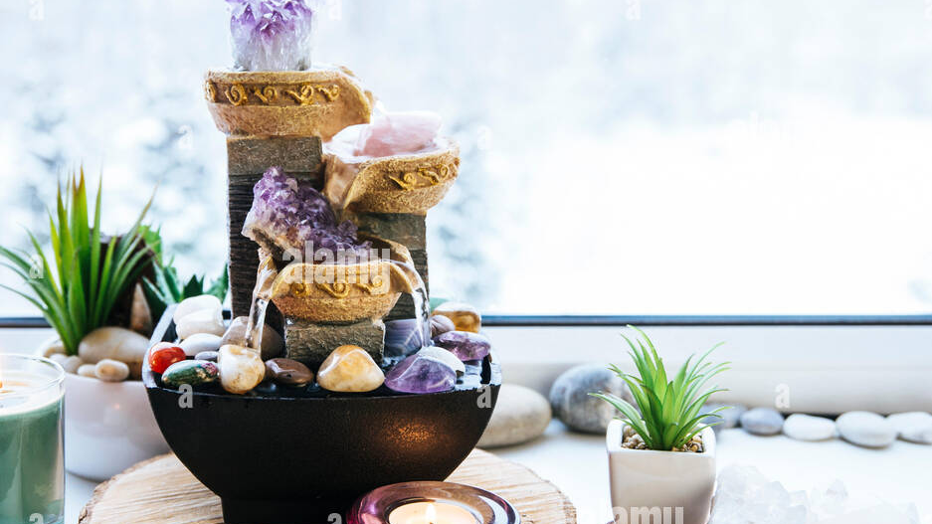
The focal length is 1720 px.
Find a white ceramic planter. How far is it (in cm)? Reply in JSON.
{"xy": [659, 488], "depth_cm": 77.6}
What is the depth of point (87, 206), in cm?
93.9
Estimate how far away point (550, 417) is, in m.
0.984
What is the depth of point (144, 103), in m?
1.033
